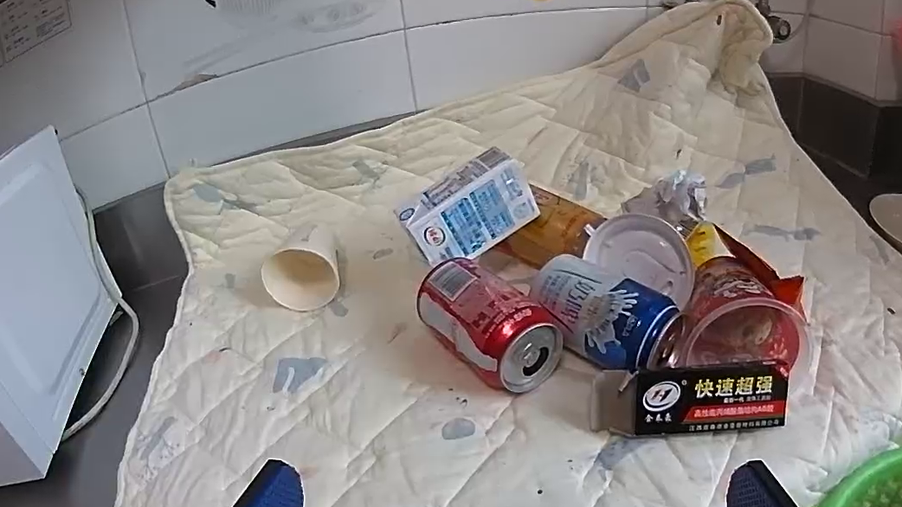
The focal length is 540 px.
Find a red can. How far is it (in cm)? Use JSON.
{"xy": [474, 313], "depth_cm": 36.6}
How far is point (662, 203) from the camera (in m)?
0.461
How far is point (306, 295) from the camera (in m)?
0.486
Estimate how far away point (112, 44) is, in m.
0.428
